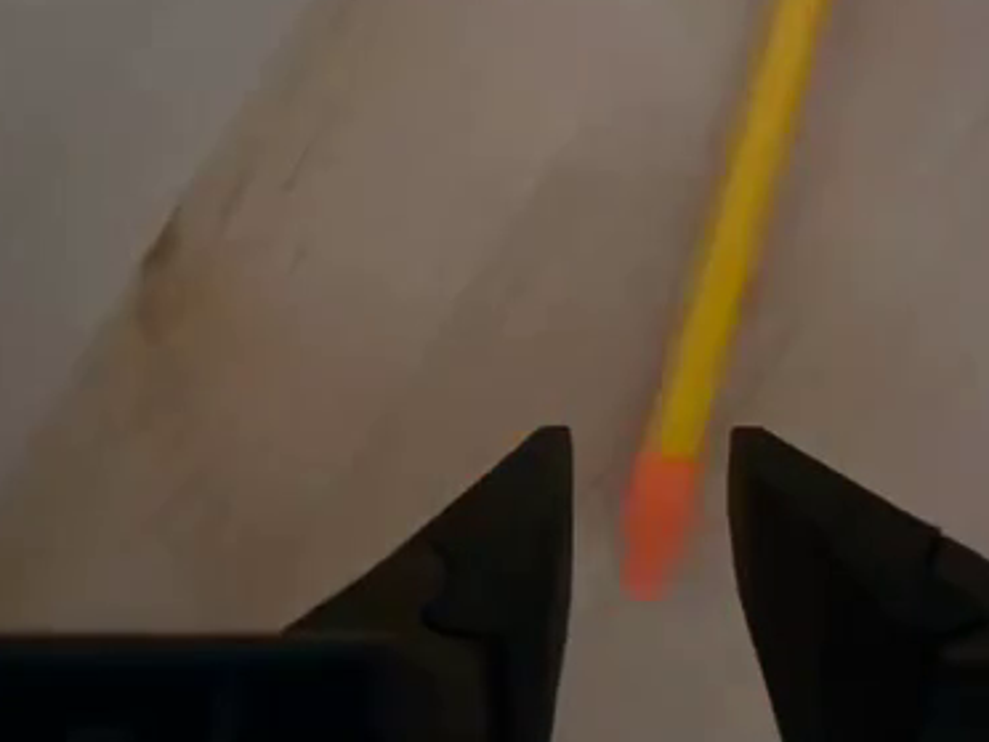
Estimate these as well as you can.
> Does the ray from the fingers go within 40mm of the long yellow pencil?
yes
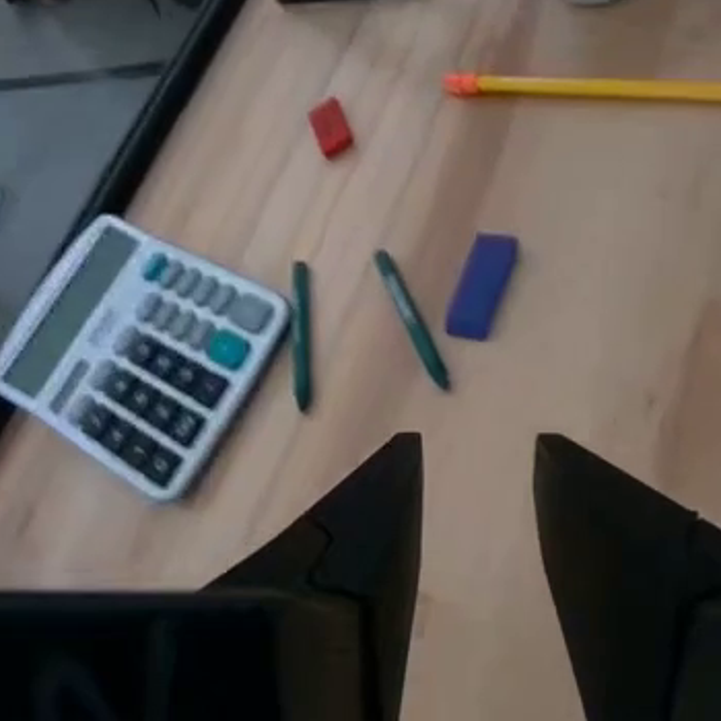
> Does the ray from the fingers go within 30mm of the red eraser at x=330, y=124?
no
